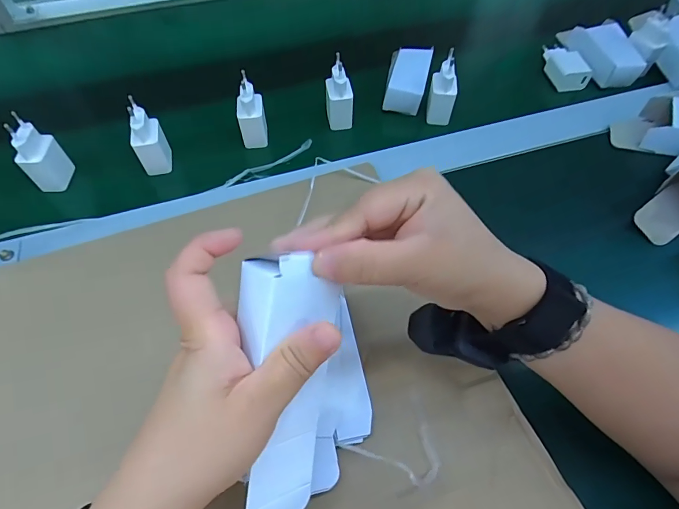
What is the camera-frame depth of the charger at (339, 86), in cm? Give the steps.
Edge pixels: (337, 51), (339, 130)
True span across the line of sight: about 9.1 cm
Span in the image = sqrt((339 - 337)^2 + (130 - 51)^2) = 79 px
Focal length: about 410 px
Distance = focal length * true span / span in the image = 410 * 9.1 / 79 = 47.2 cm
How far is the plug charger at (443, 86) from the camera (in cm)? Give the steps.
Edge pixels: (452, 47), (438, 125)
True span across the line of sight: about 9.3 cm
Span in the image = sqrt((452 - 438)^2 + (125 - 47)^2) = 79 px
Distance = focal length * true span / span in the image = 410 * 9.3 / 79 = 48.3 cm
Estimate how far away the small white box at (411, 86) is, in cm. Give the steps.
Edge pixels: (413, 48), (399, 112)
True span across the line of sight: about 8.5 cm
Span in the image = sqrt((413 - 399)^2 + (112 - 48)^2) = 66 px
Distance = focal length * true span / span in the image = 410 * 8.5 / 66 = 52.8 cm
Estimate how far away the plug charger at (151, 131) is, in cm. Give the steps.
Edge pixels: (128, 95), (165, 174)
True span across the line of sight: about 9.2 cm
Span in the image = sqrt((165 - 128)^2 + (174 - 95)^2) = 87 px
Distance = focal length * true span / span in the image = 410 * 9.2 / 87 = 43.4 cm
